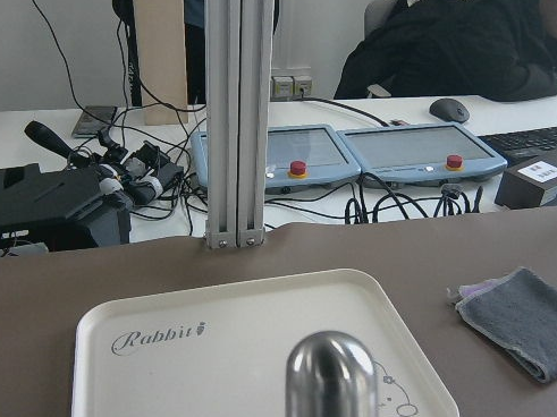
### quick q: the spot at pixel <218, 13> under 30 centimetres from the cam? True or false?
false

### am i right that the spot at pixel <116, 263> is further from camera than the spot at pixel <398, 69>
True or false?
false

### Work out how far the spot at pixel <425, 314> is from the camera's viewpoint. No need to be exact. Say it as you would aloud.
fifty-five centimetres

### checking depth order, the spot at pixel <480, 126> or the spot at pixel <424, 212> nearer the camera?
the spot at pixel <424, 212>

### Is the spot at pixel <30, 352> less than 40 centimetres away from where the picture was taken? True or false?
false

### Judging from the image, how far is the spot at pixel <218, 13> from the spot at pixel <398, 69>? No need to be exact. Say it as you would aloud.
one hundred forty-six centimetres

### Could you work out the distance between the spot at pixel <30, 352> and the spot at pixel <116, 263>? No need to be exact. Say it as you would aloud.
fourteen centimetres

